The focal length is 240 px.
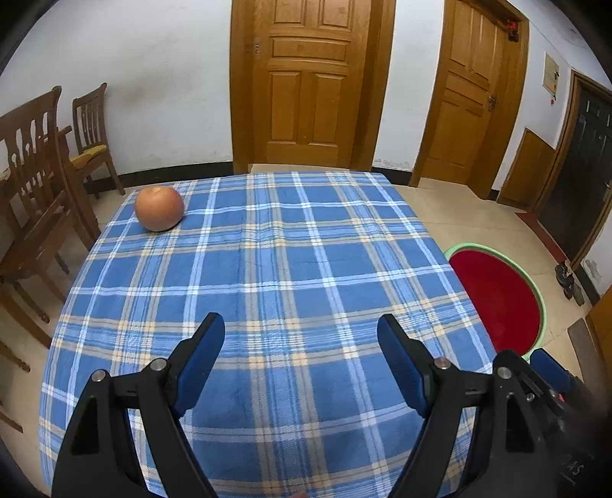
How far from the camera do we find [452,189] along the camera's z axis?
1.789 m

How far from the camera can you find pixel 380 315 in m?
0.231

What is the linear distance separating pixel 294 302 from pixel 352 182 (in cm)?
28.4

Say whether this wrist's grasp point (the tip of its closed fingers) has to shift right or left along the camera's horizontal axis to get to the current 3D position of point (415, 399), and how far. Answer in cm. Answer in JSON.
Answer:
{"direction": "right", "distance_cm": 3.9}

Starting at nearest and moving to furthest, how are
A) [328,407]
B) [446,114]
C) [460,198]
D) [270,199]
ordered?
[328,407] < [270,199] < [446,114] < [460,198]

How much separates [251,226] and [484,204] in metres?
2.268

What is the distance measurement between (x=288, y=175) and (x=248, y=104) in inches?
51.43

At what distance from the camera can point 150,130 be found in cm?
121.1

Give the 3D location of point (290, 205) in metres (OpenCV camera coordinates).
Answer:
(-0.020, -0.076, 0.361)

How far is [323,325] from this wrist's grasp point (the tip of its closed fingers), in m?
0.099

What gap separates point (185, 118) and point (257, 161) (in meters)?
0.673

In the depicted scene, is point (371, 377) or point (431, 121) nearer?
point (371, 377)

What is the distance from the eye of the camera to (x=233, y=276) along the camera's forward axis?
0.258m

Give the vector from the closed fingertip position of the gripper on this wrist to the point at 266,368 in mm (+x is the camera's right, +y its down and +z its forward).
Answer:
(-32, 64, 56)

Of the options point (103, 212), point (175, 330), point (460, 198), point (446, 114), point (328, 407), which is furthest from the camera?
point (460, 198)

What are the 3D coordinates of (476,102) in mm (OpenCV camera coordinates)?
(1513, -1321, 1303)

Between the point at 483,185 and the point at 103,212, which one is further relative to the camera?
the point at 483,185

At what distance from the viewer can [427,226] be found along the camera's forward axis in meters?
1.325

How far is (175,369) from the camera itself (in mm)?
67

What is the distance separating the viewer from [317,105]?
143.9cm

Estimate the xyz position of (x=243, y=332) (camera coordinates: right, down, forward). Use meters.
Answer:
(-0.057, 0.074, 0.210)

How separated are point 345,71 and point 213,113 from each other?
0.941 meters

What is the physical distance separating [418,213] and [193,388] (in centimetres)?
160.4

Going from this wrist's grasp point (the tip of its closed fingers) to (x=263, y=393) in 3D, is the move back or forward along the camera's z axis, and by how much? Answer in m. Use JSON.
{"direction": "forward", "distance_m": 0.039}

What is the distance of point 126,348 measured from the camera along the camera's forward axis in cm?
17.7

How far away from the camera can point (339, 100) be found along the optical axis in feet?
4.626

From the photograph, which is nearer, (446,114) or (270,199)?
(270,199)
